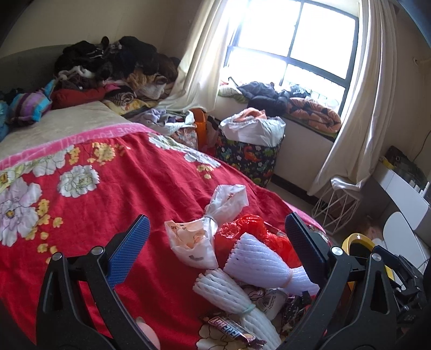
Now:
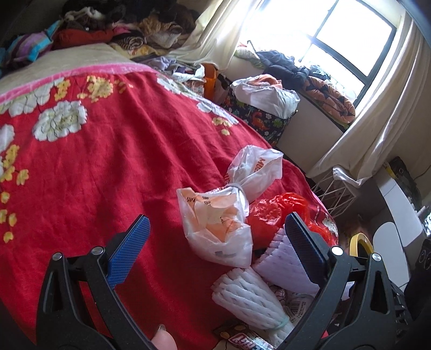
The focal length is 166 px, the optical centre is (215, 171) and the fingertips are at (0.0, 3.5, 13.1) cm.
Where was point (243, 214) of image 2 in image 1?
[210, 234]
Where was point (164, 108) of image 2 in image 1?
[156, 165]
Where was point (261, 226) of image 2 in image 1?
[224, 240]
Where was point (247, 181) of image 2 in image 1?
[217, 212]
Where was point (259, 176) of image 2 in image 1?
[226, 206]
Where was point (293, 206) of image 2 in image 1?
[248, 224]
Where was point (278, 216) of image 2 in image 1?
[237, 232]
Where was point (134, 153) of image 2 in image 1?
[138, 203]
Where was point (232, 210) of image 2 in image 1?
[201, 231]
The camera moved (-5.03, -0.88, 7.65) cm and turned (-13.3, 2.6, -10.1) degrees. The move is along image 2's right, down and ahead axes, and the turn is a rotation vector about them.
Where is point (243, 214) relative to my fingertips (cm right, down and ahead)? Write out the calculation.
In image 1: (210, 234)
Lens distortion: small
Without the rotation = (210, 234) rotated by (13.3, -2.6, 10.1) degrees = (196, 191)
Disparity in x = 196 - 243 = -47 px
Pixels from centre = 196 - 215 = -19 px
Depth = (focal length * move right - pixels from centre * move ahead) / disparity = (166 * (-5.03) - (-19) * 7.65) / (-47) = (-834.98 - (-145.35)) / (-47) = -689.63 / (-47) = 14.7 cm
Right of the camera ~ 2.5 cm
Down from the camera ~ 4.0 cm
Offset = (right, down, depth) - fingertips = (2.5, 4.0, 14.7) - (0.0, 3.5, 13.1) = (2.5, 0.5, 1.6) cm
Would closing now pinch that exact spot? maybe
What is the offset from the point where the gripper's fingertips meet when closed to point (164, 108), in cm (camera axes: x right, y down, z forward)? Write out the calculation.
In image 1: (156, 165)
Lens distortion: too large to triangulate
Depth by eye ~ 29.9 cm
Right of the camera ~ -10.0 cm
Down from the camera ~ -12.3 cm
Offset = (right, down, depth) - fingertips = (-10.0, -12.3, 29.9) - (0.0, 3.5, 13.1) = (-10.0, -15.8, 16.8) cm
Would closing now pinch that exact spot? no
